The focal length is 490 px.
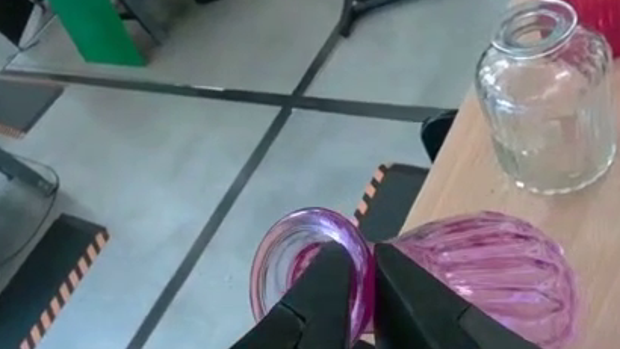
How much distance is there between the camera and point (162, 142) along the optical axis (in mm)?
2505

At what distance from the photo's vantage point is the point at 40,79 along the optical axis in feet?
12.58

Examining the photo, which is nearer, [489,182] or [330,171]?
[489,182]

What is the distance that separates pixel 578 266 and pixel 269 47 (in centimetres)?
247.4

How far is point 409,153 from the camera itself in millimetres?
1698

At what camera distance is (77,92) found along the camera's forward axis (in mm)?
3402

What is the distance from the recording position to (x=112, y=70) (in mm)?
3356

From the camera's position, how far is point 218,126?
2.36 m

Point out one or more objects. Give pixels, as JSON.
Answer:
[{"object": "clear vase", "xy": [545, 95]}]

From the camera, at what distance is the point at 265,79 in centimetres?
241.0

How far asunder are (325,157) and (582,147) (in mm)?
1642

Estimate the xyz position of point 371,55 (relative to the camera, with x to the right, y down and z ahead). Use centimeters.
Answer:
(26.8, -52.1, 214.3)

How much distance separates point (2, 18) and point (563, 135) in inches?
207.50

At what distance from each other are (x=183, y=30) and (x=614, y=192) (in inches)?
127.65

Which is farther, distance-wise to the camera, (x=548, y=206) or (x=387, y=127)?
(x=387, y=127)

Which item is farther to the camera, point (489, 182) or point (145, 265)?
point (145, 265)

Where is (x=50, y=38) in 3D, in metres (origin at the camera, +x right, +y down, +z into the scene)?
(-2.291, -1.202, 4.367)

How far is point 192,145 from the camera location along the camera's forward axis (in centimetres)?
235.2
